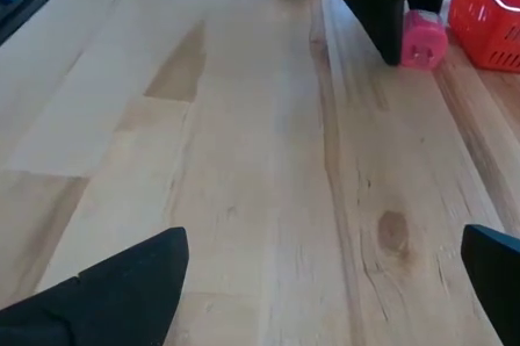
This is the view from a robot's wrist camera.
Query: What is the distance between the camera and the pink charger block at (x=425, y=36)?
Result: 30.0 cm.
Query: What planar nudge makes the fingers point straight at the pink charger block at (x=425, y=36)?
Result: Right 9.0 cm; up 5.5 cm.
